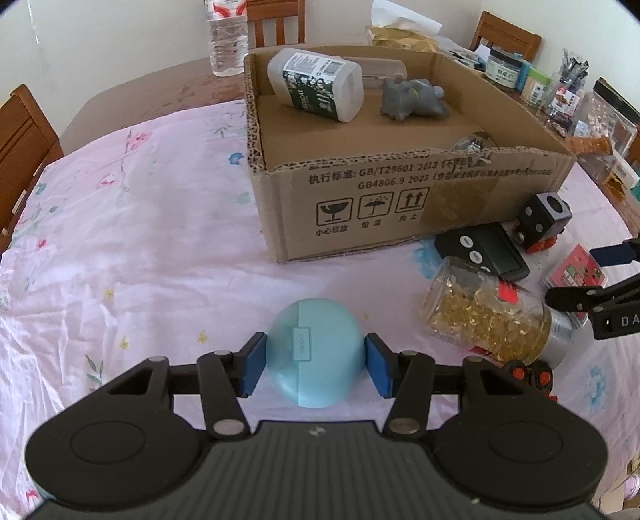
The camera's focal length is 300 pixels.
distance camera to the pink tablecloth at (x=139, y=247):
19.3 cm
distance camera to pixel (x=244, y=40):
35.3 cm
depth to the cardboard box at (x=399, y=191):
15.6 cm
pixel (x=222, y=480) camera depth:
4.2 cm
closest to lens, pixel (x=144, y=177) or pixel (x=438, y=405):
pixel (x=438, y=405)
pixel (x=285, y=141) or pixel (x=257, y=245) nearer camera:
pixel (x=257, y=245)
